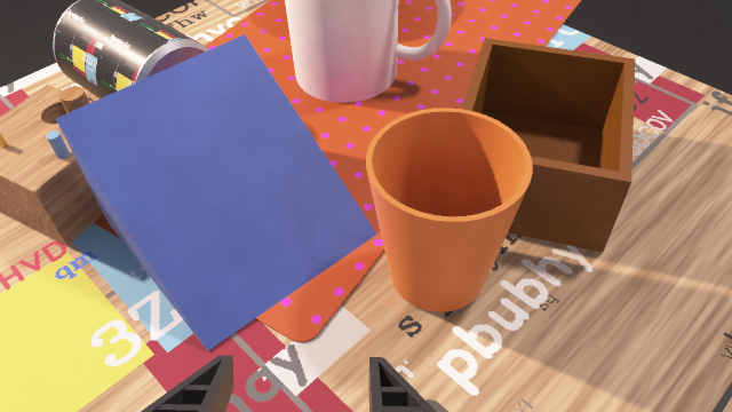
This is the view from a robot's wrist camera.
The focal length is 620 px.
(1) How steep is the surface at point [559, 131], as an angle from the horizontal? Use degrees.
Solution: 0°.
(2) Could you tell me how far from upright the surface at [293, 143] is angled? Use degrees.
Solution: 55°.
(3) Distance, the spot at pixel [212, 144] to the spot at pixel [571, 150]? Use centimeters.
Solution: 25 centimetres.
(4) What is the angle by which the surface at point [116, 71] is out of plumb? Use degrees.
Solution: 37°.
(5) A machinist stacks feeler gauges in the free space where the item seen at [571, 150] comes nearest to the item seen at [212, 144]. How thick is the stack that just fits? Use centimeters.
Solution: 4 centimetres.
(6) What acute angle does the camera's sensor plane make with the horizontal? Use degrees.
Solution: 43°.
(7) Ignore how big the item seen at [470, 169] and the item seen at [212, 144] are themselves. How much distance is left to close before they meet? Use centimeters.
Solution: 2 centimetres.
